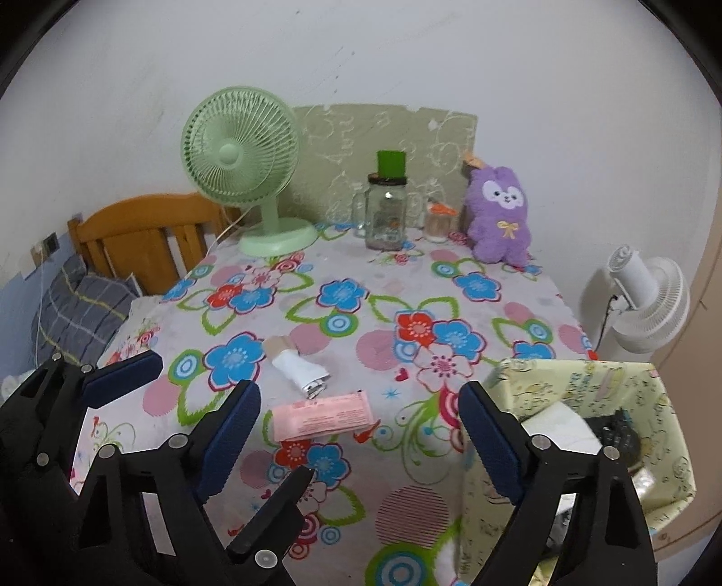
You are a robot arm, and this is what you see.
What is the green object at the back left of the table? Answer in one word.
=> Fan
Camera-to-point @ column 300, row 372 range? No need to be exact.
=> Approximately 27 cm
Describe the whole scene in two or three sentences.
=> A table with a colourful floral cloth stands near a plain pale wall, with a green fan, a glass jar and a purple soft toy along its far side. A white tube and a pink packet lie near the middle, and a pale yellow patterned bin holding some rubbish is at the right. Black gripper parts fill the lower edge, and a wooden headboard and a white fan can be seen beyond the table.
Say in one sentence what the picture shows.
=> A black robotic gripper is held over a table with a flowery cloth, where various household items have been set out.
